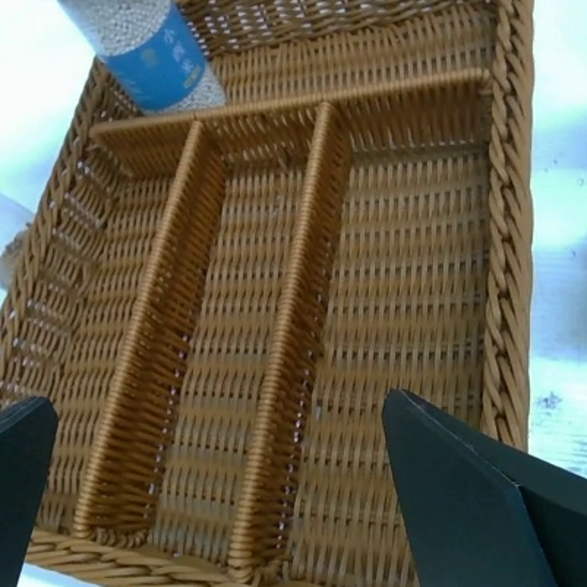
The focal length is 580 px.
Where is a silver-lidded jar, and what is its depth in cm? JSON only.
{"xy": [125, 15], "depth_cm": 33.2}
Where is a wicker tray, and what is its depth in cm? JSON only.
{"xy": [258, 264], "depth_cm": 36.0}
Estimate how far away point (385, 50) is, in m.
0.385
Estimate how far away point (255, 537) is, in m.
0.251
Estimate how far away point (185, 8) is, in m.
0.422
